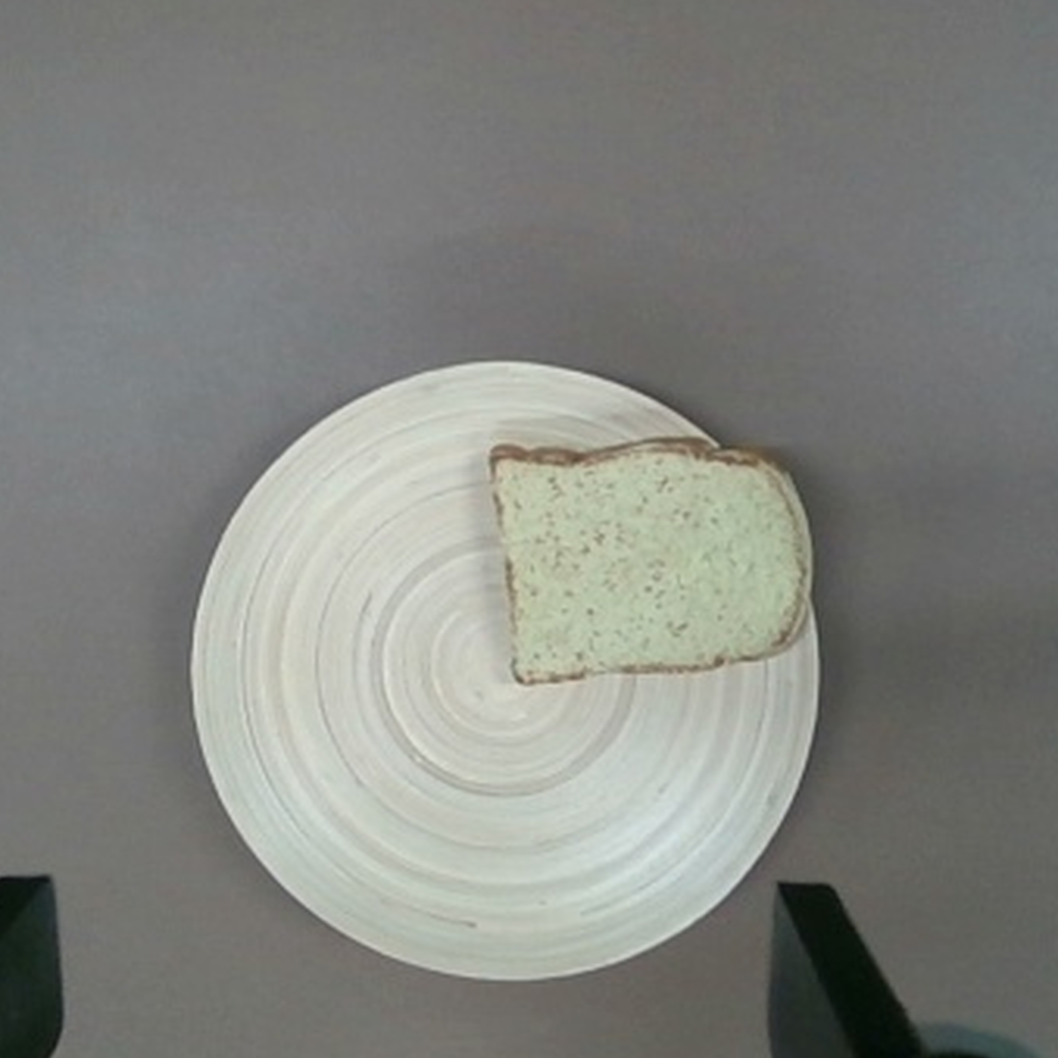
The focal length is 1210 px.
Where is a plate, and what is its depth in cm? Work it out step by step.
Pixel: (475, 825)
Opposite edges: (344, 407), (649, 948)
Span in the image = sqrt((649 - 344)^2 + (948 - 407)^2) = 621 px
Physical span: about 30.7 cm
Depth = focal length * physical span / span in the image = 1210 * 30.7 / 621 = 59.8 cm
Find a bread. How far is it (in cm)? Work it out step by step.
Pixel: (656, 553)
Opposite edges: (507, 566), (809, 541)
Span in the image = sqrt((809 - 507)^2 + (566 - 541)^2) = 303 px
Physical span: about 14.2 cm
Depth = focal length * physical span / span in the image = 1210 * 14.2 / 303 = 56.7 cm
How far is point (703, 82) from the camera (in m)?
0.592
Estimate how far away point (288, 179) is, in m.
0.606
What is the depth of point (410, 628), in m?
0.611
